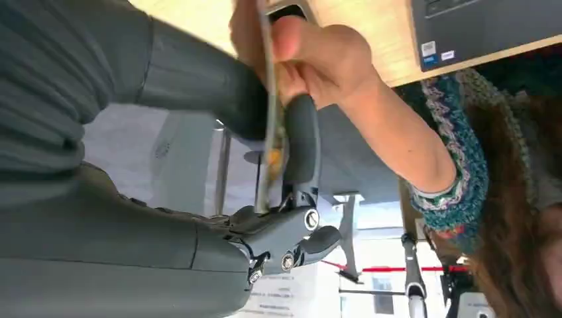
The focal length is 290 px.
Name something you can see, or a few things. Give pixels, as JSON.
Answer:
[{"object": "card", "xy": [274, 139]}]

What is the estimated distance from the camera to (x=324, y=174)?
3.05m

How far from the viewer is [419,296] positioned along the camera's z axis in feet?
5.18

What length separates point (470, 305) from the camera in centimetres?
139.5

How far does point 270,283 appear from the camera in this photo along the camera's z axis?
17.194 feet
